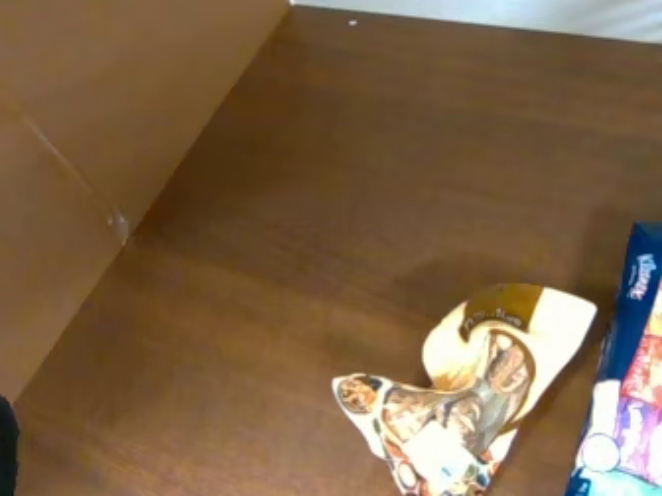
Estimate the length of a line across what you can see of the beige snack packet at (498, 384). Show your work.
Actual size ≈ 19.7 cm
Edge pixels: (387, 463), (590, 320)
Size in pixels = √((590 − 387)² + (463 − 320)²) = 248 px
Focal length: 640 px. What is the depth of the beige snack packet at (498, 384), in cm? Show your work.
Distance = focal length × actual size ÷ size in pixels = 640 × 19.7 ÷ 248 = 50.8 cm
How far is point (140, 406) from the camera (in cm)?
59.6
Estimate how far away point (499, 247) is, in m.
0.626
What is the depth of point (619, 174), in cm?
65.1
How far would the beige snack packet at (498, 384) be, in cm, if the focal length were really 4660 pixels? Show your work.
Distance = focal length × actual size ÷ size in pixels = 4660 × 19.7 ÷ 248 = 370.2 cm
